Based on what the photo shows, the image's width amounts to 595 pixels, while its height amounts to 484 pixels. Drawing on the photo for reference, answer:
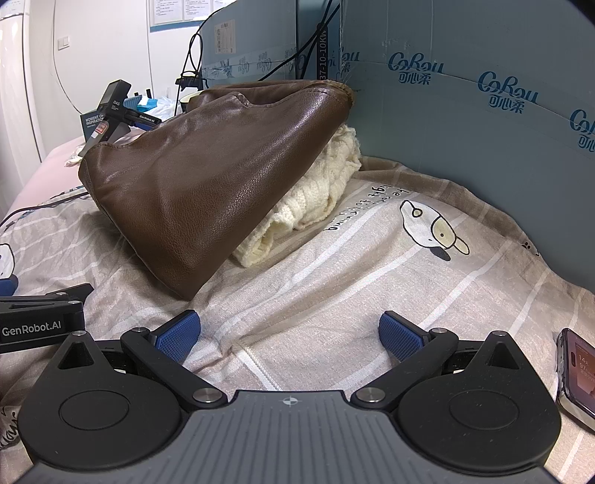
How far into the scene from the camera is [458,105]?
0.19 meters

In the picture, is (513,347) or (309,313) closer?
(513,347)

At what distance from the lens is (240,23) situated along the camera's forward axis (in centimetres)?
39.0

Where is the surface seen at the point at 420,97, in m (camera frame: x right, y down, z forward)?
(0.122, -0.139, 0.212)

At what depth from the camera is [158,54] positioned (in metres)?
1.52

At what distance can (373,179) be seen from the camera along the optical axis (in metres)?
0.27

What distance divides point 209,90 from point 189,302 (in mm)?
308

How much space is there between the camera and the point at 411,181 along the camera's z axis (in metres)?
0.25

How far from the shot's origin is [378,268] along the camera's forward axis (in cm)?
17.9

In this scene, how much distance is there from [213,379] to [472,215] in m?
0.24

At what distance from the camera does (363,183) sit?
268 mm

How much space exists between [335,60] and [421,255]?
0.964 ft

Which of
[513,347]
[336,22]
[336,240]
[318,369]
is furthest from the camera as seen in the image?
[336,22]

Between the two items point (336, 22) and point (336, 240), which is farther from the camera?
point (336, 22)

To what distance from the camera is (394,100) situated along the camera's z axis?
0.23 metres

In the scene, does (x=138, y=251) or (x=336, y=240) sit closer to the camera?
(x=138, y=251)

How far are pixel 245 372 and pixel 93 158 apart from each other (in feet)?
0.73

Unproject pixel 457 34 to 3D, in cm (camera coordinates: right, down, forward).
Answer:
(14.3, -18.2, 15.2)

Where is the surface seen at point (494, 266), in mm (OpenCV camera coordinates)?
(163, 16, 178)

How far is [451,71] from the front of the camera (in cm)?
17.7

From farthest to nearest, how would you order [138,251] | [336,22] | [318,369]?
[336,22]
[138,251]
[318,369]

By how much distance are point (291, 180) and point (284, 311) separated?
0.08m

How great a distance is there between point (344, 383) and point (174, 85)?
2250mm
